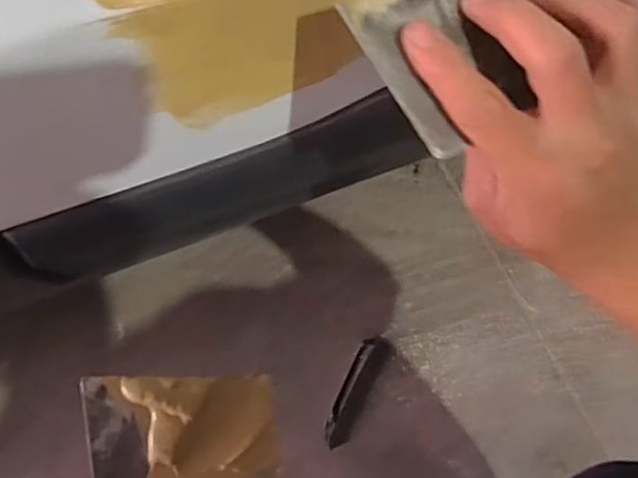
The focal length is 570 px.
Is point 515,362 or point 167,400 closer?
point 167,400

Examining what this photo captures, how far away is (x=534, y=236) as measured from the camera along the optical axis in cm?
26.2

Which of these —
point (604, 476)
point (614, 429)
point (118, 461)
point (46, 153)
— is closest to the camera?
point (118, 461)

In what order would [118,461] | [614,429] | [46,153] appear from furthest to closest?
[614,429]
[46,153]
[118,461]

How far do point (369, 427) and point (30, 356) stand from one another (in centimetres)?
46.2

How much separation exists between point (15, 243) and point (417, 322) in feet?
1.937

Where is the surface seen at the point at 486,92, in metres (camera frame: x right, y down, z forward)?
(0.067, -0.059, 0.229)

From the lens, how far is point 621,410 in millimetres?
745

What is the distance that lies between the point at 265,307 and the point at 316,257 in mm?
105

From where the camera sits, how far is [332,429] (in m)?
0.722

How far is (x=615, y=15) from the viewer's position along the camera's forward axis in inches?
8.91

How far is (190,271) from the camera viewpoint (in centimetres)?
82.2

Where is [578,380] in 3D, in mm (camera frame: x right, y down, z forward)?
(357, 195, 773)

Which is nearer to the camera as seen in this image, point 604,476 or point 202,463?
point 202,463

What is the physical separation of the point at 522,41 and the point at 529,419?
65.4 cm

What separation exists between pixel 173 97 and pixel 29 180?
0.090 metres

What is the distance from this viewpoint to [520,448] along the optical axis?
72.9 cm

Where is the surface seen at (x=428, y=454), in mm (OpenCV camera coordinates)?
(143, 281, 731)

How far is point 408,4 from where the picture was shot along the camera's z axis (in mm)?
236

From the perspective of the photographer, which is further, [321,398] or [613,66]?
[321,398]

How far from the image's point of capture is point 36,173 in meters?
0.292

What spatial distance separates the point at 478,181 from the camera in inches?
10.62

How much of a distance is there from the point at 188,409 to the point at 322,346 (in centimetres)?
58.1
